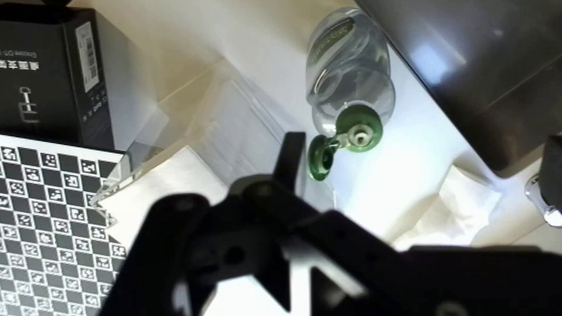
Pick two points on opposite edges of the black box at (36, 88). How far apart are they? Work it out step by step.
Actual size ≈ 13.0 cm
Opposite edges: (24, 5), (44, 139)
Size in the image = √((44 − 24)² + (139 − 5)²) = 135 px
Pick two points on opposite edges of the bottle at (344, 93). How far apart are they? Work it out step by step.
Actual size ≈ 6.8 cm
Opposite edges: (306, 94), (394, 92)
Size in the image = √((394 − 306)² + (94 − 92)²) = 88 px
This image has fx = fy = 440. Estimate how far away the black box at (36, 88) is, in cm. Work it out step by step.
Depth = focal length × actual size / size in the image = 440 × 13.0 / 135 = 42.4 cm
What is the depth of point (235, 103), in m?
0.47
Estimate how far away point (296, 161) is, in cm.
13.3
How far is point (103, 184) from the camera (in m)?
0.42
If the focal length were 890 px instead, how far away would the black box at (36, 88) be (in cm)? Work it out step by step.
Depth = focal length × actual size / size in the image = 890 × 13.0 / 135 = 85.7 cm
